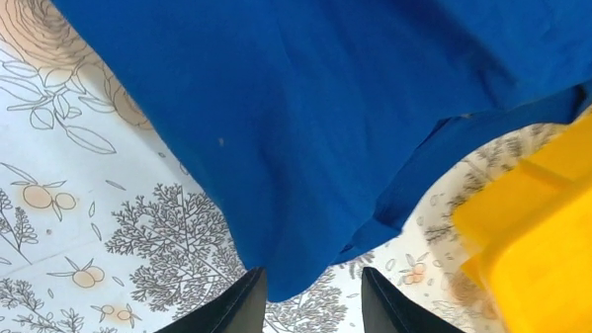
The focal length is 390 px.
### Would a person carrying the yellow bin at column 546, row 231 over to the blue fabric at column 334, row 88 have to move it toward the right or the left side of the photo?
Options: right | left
left

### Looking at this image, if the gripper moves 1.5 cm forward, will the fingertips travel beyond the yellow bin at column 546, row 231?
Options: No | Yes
No

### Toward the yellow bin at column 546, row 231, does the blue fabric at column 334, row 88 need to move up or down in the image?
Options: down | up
down

